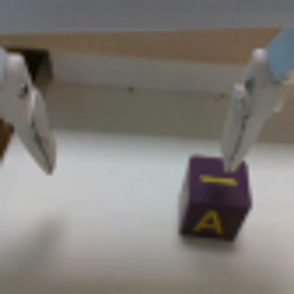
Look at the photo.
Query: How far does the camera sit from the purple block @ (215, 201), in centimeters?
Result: 19.4 cm
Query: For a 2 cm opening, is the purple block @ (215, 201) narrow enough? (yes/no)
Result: no
